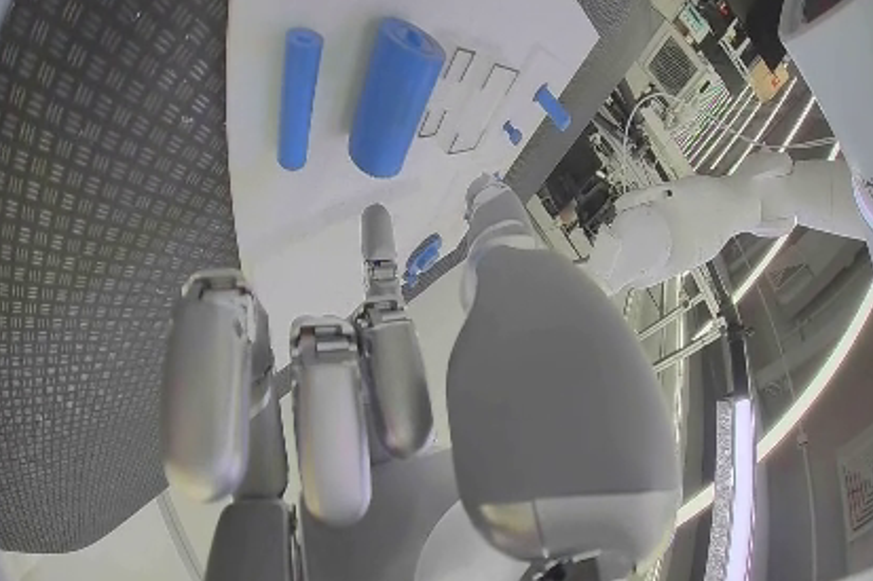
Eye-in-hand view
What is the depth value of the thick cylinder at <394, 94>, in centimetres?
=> ~11.0 centimetres
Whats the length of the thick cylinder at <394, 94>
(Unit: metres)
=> ~0.060 metres
